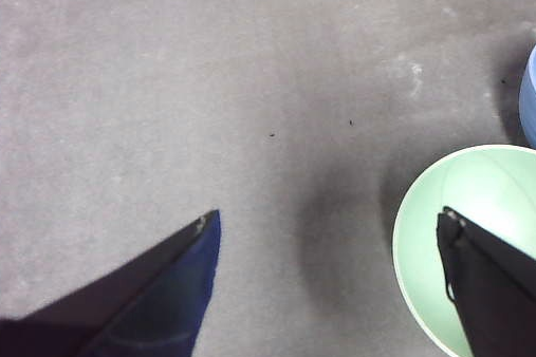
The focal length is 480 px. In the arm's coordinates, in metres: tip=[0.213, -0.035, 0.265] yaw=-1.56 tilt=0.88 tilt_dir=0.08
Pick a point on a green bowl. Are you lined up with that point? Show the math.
Green bowl: pixel (520, 192)
Going straight down, the gripper lands at: (361, 336)
Offset right in the image ≈ 0.122 m
Offset up in the image ≈ 0.090 m
Image right, in the arm's axes = (cos(yaw), sin(yaw)) = (cos(-1.56), sin(-1.56)) = (0.011, -1.000)
Image up, in the arm's axes = (-sin(yaw), cos(yaw)) = (1.000, 0.011)
Move = offset right × image right + offset up × image up = 0.122 × (0.011, -1.000) + 0.090 × (1.000, 0.011) = (0.091, -0.121) m
New position = tip + move = (0.213, -0.035) + (0.091, -0.121) = (0.304, -0.156) m
Length of the move = √(0.091² + (-0.121)²) = 0.151 m
Lined up (within 0.02 m)? 0.151 ≥ 0.02, so no
